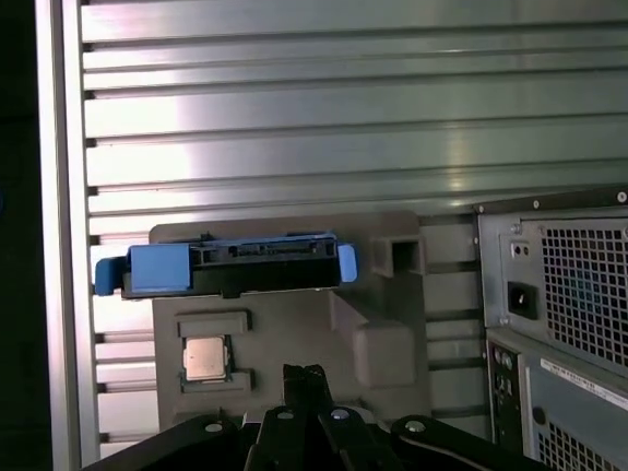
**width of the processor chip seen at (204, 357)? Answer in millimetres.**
34 mm

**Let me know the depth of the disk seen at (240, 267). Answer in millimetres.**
198 mm

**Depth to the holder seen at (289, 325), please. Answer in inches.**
13.5 in

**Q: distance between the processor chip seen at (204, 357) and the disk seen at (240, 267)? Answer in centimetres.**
16.4 cm

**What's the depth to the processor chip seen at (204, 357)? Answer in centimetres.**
33.2 cm

